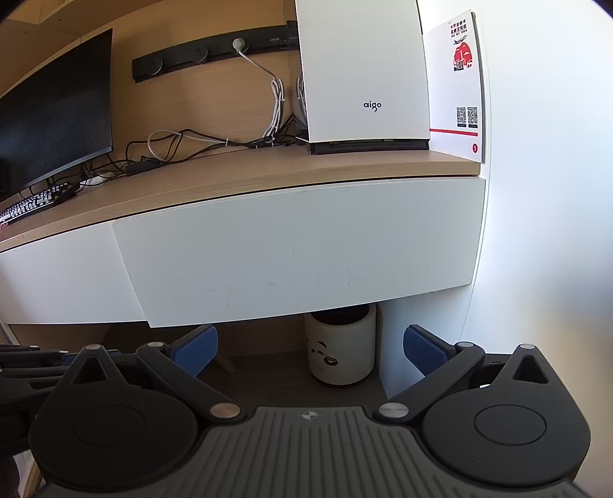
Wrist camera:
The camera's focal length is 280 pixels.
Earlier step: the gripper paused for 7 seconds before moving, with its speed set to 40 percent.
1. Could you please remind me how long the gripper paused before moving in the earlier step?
7 seconds
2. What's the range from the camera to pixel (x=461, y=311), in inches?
Its depth is about 17.0 in.
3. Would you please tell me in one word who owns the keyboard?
Unknown
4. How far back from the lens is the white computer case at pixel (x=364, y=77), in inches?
Roughly 15.3 in from the viewpoint.
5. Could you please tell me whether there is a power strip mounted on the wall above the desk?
Yes, there is.
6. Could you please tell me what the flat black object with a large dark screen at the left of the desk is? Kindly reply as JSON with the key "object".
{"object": "monitor"}
